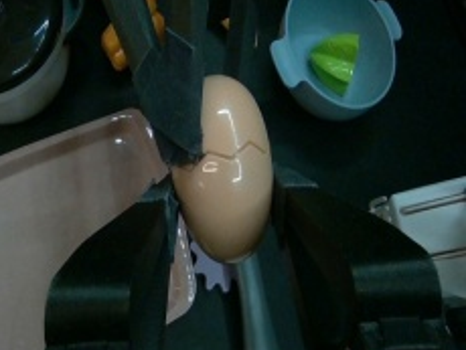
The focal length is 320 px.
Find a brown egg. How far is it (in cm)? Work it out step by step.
Position in the image: (225, 199)
Edge pixels: (173, 168), (270, 168)
Span in pixels = 270 - 173 = 97 px
Physical span ≈ 3.6 cm
Depth = focal length × physical span / span in pixels = 320 × 3.6 / 97 = 11.9 cm
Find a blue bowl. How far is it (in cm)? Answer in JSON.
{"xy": [321, 9], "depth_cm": 34.5}
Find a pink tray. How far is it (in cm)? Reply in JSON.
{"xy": [15, 219], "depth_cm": 25.8}
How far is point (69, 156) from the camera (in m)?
0.282
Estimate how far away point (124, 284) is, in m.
0.073
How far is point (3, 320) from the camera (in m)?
0.236
